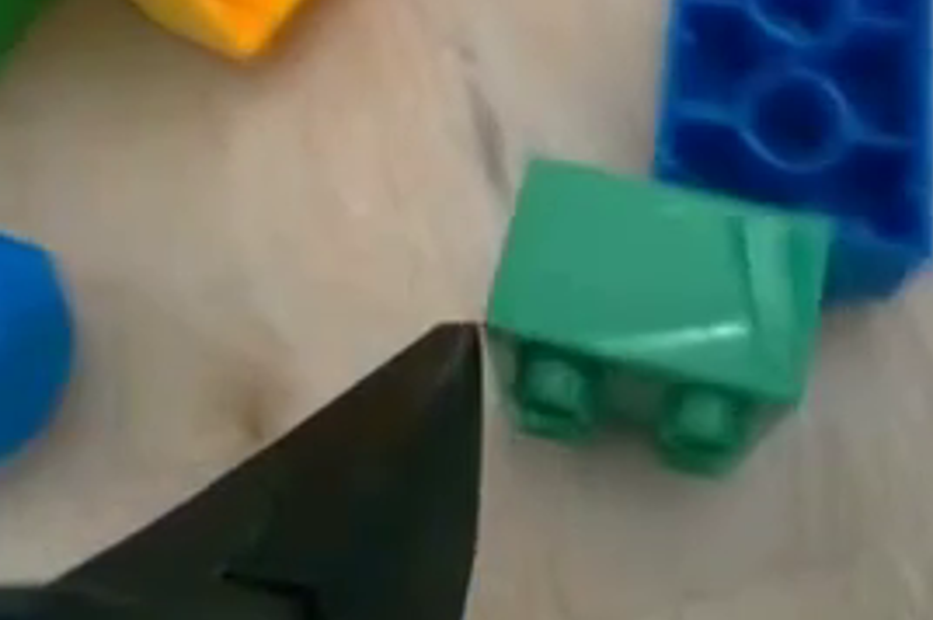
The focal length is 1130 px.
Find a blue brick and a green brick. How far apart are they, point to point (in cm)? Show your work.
Blue brick: pixel (802, 33), depth: about 14.3 cm
Green brick: pixel (652, 301), depth: about 11.6 cm
Gap in the image plane: about 3.7 cm
Depth gap = 14.3 - 11.6 = 2.7 cm
Distance = sqrt(gap in the image plane^2 + depth gap^2) = sqrt(3.7^2 + 2.7^2) = 4.6 cm
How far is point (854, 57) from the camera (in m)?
0.14
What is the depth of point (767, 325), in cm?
11.5
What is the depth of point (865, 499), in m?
0.14
